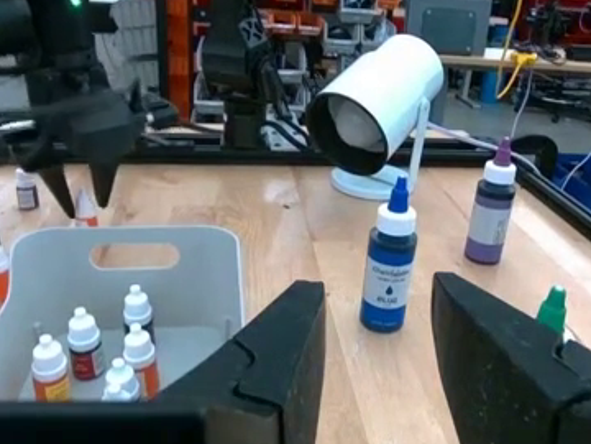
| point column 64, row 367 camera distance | 31 cm |
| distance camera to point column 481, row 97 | 344 cm |
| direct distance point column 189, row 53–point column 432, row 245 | 202 cm |
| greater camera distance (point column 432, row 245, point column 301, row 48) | Point column 301, row 48 |
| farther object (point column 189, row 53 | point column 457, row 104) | Point column 457, row 104 |
